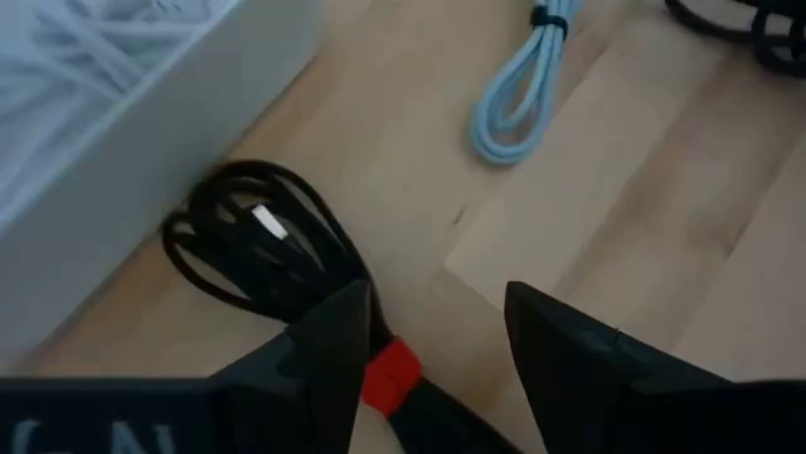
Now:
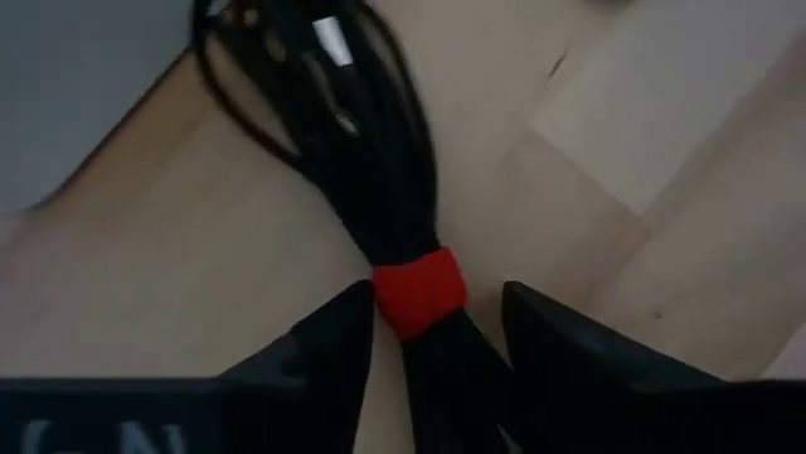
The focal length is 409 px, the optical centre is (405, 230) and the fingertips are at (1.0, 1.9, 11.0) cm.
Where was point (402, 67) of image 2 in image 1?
[330, 220]
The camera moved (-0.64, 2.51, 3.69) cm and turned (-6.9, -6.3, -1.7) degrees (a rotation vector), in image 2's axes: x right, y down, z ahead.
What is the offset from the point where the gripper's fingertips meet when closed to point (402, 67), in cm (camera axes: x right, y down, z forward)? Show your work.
Match in image 1: (330, 220)
Lens distortion: small
With the camera's turn undone = (330, 220) rotated by (6.9, 6.3, 1.7) degrees = (376, 169)
Disparity in y = 169 - 67 = 102 px
Pixels from centre = 169 - 230 = -61 px
Depth = (focal length * move down - pixels from centre * move ahead) / disparity = (409 * 2.51 - (-61) * 3.69) / 102 = (1026.59 - (-225.09)) / 102 = 1251.68 / 102 = 12.3 cm
Right of the camera = (x - centre x) * depth / focal length = (402 - 405) * 12.3 / 409 = -0.1 cm
Down from the camera = (y - centre y) * depth / focal length = (67 - 230) * 12.3 / 409 = -4.9 cm
Offset = (right, down, depth) - fingertips = (-0.1, -4.9, 12.3) - (1.0, 1.9, 11.0) = (-1.1, -6.8, 1.3) cm
Would the fingertips close on that exact spot? no
